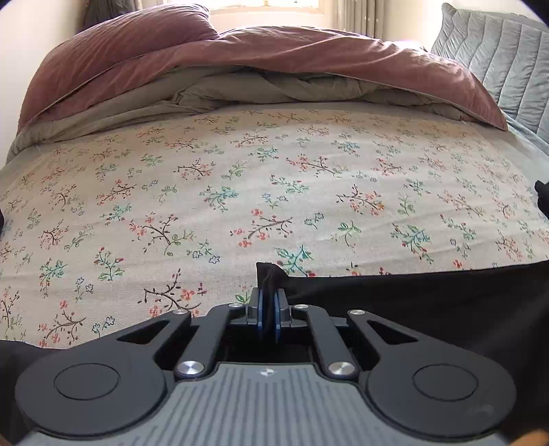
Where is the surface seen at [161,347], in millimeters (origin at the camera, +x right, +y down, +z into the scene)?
(-32, 34, 68)

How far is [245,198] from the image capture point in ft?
0.86

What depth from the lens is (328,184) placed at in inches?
10.91

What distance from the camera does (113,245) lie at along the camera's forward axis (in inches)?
8.57

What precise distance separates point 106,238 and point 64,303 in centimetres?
8.2

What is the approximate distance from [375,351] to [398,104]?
700 millimetres

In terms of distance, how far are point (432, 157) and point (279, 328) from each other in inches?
15.65

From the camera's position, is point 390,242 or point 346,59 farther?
point 346,59

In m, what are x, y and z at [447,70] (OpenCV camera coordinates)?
(0.544, -0.496, 0.497)

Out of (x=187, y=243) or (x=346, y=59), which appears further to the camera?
(x=346, y=59)

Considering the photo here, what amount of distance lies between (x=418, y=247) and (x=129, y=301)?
25.3 cm

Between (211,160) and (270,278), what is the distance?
0.712 feet

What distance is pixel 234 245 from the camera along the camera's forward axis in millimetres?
215

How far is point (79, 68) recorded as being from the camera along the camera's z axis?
0.40 m

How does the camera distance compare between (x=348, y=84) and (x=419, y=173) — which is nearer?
(x=419, y=173)

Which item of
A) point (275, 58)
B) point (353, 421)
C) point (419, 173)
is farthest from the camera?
point (275, 58)

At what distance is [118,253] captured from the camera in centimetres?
21.1

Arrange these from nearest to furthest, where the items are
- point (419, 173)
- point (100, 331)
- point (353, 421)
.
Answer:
point (353, 421), point (100, 331), point (419, 173)

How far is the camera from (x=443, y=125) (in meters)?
0.49

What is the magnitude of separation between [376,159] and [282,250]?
0.22 meters

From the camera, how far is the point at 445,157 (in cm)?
35.2

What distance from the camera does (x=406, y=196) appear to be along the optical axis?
0.854 ft

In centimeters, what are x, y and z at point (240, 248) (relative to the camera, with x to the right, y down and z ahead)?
(-2.2, 1.1, 21.3)
